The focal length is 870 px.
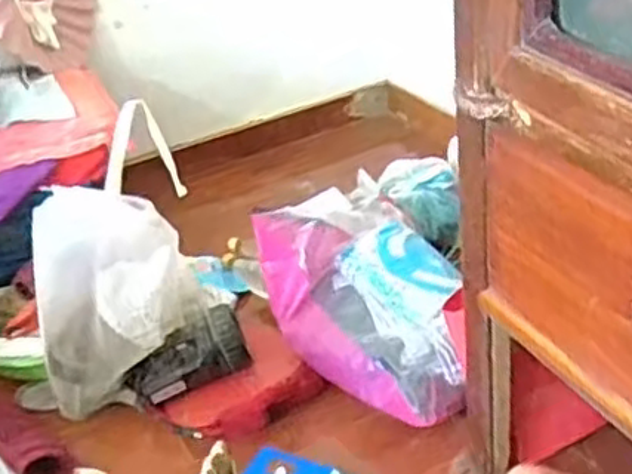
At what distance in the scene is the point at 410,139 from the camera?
234.3 cm

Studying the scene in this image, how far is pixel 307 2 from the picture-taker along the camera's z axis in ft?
7.324

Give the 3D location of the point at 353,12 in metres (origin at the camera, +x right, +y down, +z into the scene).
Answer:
(0.096, -0.581, 2.261)

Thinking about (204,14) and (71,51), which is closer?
(71,51)

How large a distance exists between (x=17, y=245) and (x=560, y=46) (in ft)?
3.609

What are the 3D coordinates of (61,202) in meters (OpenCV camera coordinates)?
(-0.372, -0.051, 1.285)

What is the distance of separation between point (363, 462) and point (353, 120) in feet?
3.731

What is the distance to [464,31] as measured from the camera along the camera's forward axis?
33.73 inches

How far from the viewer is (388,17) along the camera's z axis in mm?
2269

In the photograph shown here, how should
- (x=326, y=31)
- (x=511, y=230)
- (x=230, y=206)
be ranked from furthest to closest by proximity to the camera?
(x=326, y=31) → (x=230, y=206) → (x=511, y=230)

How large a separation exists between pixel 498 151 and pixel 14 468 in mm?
833

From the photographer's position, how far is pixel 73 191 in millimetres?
1268

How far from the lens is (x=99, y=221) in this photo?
1.248m

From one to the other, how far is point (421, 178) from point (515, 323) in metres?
0.849

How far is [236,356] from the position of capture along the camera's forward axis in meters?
1.395

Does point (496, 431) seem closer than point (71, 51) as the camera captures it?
Yes

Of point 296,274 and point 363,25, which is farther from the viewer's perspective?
point 363,25

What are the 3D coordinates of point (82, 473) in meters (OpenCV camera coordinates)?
(-0.345, 0.348, 1.297)

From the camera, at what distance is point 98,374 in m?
1.344

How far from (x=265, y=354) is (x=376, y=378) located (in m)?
0.257

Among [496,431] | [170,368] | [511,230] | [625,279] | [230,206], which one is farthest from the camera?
[230,206]

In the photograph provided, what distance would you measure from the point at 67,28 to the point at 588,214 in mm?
1364

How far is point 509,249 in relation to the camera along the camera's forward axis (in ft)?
3.039
